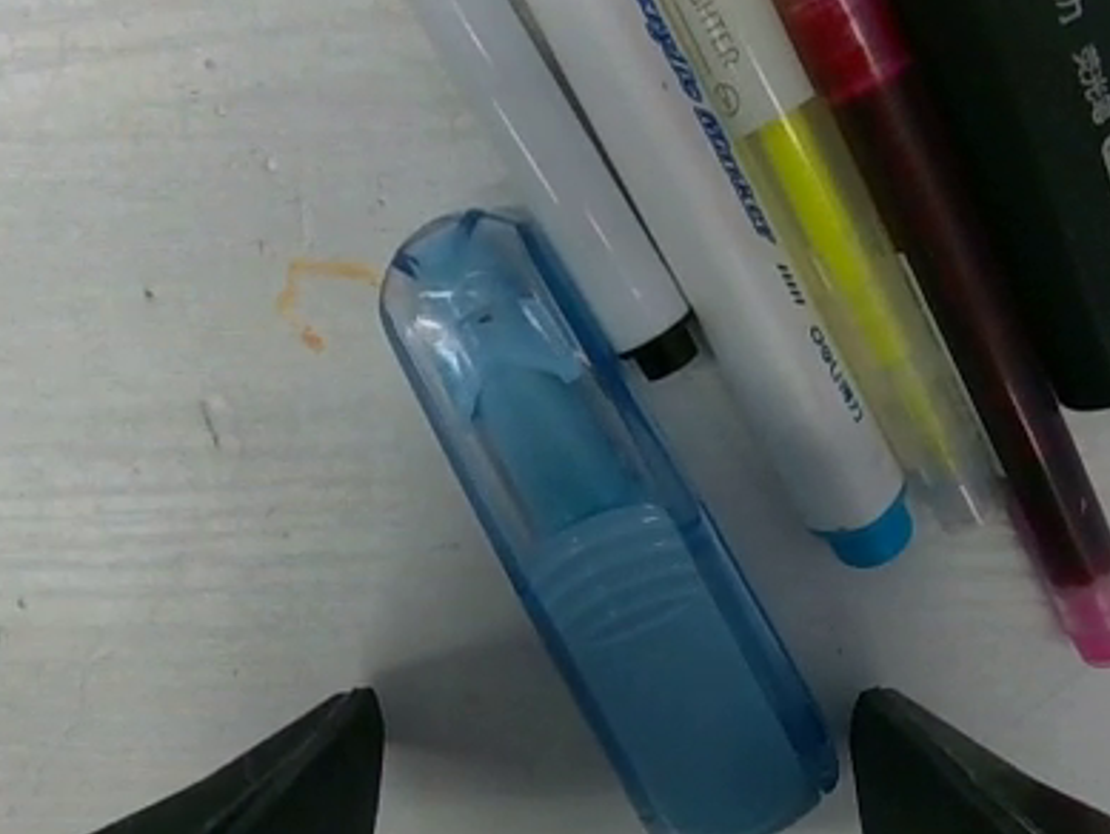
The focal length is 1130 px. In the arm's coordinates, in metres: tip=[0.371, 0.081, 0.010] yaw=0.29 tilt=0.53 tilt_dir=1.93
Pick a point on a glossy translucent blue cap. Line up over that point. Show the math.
Glossy translucent blue cap: at (689, 686)
Going straight down, the gripper lands at: (614, 661)
Error right in the picture ≈ 0.010 m
Error up in the picture ≈ 0.005 m (measured parallel to the ground, though from here the point appears below the landing spot)
Picture right, in the arm's axes = (cos(yaw), sin(yaw)) = (cos(0.29), sin(0.29)) = (0.958, 0.286)
Picture up, in the arm's axes = (-sin(yaw), cos(yaw)) = (-0.286, 0.958)
Move = error right × picture right + error up × picture up = 0.010 × (0.958, 0.286) + 0.005 × (-0.286, 0.958) = (0.008, 0.008) m
Goal = tip + move = (0.371, 0.081) + (0.008, 0.008) = (0.379, 0.089) m
Length of the move = √(0.008² + 0.008²) = 0.011 m
Lined up before the move (within 0.02 m)? 0.011 < 0.02, so yes
